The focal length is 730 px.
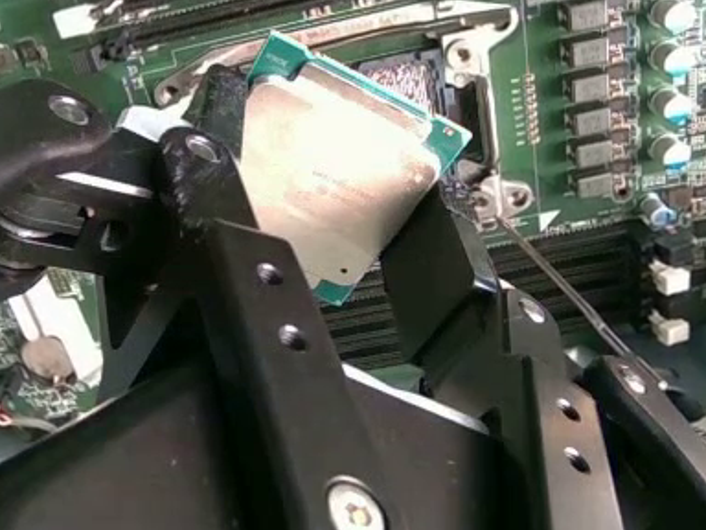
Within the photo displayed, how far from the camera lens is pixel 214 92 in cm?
13.2

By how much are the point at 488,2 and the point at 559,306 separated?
4.20 inches

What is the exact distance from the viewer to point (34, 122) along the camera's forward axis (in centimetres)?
9.4

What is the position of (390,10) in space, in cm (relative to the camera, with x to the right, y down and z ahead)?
(1.0, -6.9, 19.3)

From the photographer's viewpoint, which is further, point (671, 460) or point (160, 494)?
point (671, 460)

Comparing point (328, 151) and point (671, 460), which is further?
point (328, 151)

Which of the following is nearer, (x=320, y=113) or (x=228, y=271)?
(x=228, y=271)

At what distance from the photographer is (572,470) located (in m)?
0.090

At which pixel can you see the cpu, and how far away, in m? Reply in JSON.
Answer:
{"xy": [339, 155], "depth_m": 0.136}

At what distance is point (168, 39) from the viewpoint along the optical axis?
190 mm

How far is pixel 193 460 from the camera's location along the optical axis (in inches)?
2.79

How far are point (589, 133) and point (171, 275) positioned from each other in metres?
0.151

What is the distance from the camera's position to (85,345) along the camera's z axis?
0.243 m

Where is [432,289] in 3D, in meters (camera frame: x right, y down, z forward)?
(0.014, 0.004, 0.137)

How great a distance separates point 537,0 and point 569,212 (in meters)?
0.068

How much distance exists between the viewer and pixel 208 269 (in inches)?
3.50

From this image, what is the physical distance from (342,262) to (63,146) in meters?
0.067

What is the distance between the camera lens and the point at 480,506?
0.087 m
